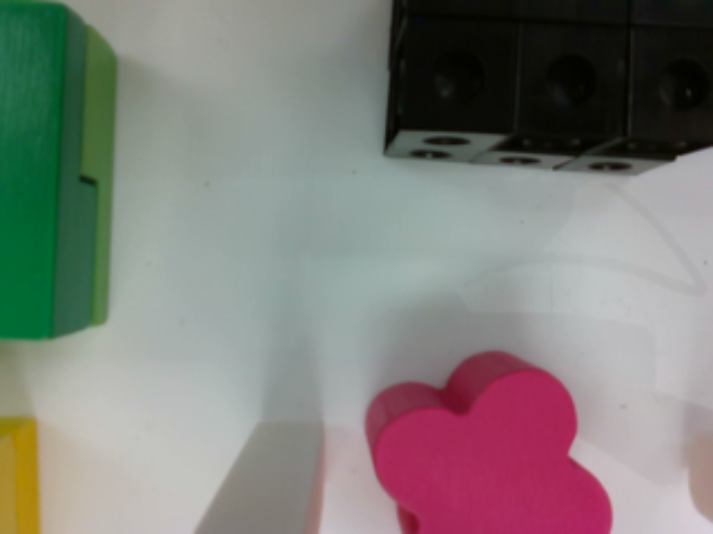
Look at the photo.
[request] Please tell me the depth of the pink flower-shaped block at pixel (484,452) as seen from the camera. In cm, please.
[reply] 13.0
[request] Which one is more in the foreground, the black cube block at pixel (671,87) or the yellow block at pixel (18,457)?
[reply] black cube block
